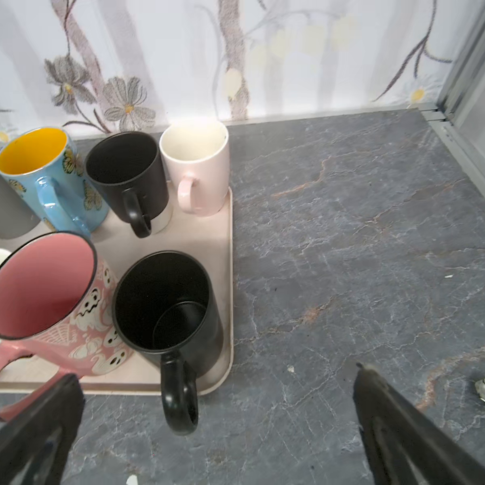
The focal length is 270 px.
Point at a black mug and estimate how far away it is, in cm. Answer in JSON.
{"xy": [124, 167], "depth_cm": 35.6}
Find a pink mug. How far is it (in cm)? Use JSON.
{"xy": [46, 308], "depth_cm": 24.4}
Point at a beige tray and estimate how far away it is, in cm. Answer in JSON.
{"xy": [200, 236], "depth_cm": 36.2}
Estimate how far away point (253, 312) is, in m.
0.300
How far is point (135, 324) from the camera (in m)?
0.246
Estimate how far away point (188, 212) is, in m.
0.307
